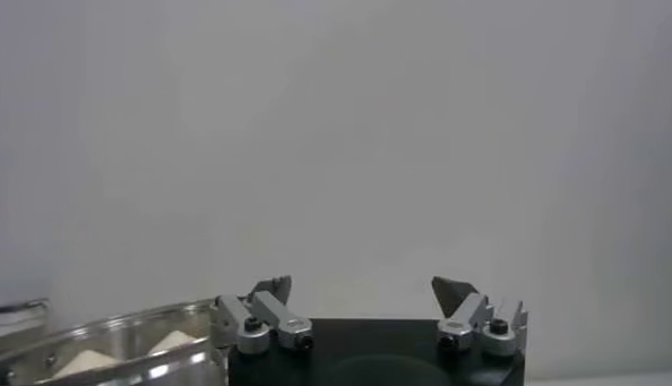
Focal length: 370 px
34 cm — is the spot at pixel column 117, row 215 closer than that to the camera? no
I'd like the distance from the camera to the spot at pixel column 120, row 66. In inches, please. 30.3 in
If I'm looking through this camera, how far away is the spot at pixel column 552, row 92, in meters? 0.593 m
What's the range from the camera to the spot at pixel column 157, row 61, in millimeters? 750 mm
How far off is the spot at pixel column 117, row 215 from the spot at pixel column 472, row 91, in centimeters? 77.8 cm
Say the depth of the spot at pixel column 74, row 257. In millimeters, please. 851 mm
